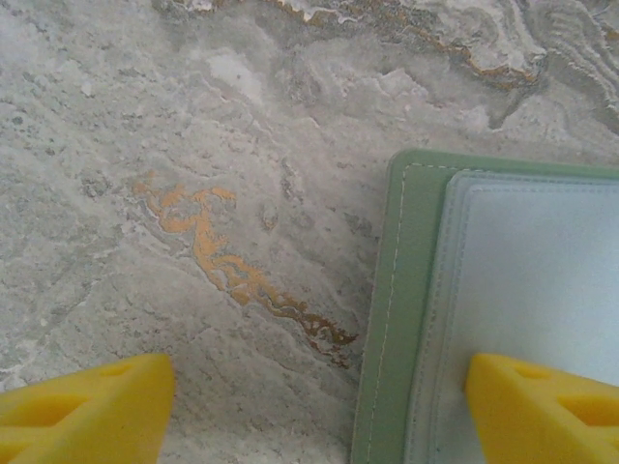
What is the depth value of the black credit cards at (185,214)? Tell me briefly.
I don't see any black credit cards in this image.
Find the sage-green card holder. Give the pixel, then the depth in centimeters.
(398,291), 8.9 cm
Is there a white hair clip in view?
nope
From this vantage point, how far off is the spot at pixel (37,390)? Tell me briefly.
Roughly 7.1 cm.
